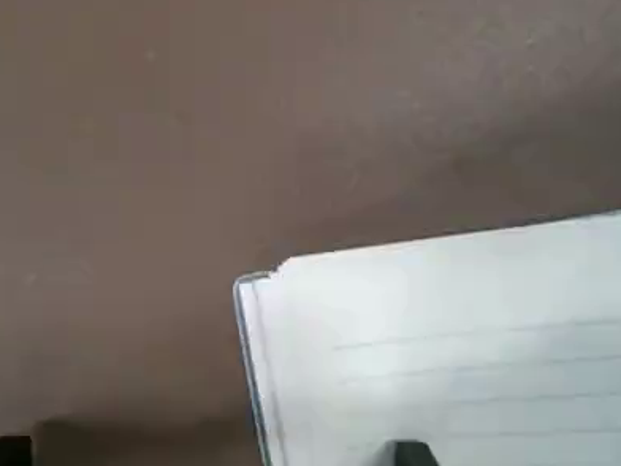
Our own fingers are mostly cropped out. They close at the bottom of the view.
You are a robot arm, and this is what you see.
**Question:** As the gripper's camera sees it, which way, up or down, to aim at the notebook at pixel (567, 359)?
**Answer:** up

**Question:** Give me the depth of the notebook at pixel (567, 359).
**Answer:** ~139 mm

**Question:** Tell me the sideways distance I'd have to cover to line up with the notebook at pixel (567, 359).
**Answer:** 81 mm to the right

